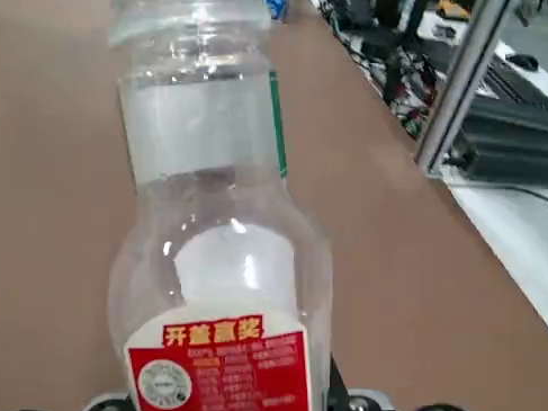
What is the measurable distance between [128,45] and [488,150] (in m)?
0.78

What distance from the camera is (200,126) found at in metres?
0.10

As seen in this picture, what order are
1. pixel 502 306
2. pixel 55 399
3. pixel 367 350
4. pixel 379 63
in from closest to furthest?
pixel 55 399 → pixel 367 350 → pixel 502 306 → pixel 379 63

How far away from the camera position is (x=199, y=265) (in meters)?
0.10

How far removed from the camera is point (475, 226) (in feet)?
2.19

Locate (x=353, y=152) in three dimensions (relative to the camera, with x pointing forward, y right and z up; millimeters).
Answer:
(779, 142, 94)

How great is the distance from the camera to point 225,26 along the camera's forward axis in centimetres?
10.2

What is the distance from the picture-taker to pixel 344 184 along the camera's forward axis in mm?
699

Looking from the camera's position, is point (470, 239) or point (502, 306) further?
point (470, 239)

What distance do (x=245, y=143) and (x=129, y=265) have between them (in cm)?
4.2

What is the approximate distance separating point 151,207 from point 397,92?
98.0 cm

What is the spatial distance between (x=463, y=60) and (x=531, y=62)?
91.8 cm

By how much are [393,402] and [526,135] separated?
0.65m

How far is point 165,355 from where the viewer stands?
100 mm

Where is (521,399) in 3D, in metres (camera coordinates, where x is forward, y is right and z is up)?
(0.448, 0.257, -0.201)

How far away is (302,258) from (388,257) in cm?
49.8

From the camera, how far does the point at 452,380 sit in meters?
0.45

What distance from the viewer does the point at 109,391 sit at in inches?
15.25

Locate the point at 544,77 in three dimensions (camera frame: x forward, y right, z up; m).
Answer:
(1.336, 0.830, 0.395)

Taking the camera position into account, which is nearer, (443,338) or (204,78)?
(204,78)

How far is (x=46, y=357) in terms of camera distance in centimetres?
40.2

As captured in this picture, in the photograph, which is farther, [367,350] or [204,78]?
[367,350]

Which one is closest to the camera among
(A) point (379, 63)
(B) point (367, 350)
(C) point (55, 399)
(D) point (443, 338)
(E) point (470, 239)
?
(C) point (55, 399)
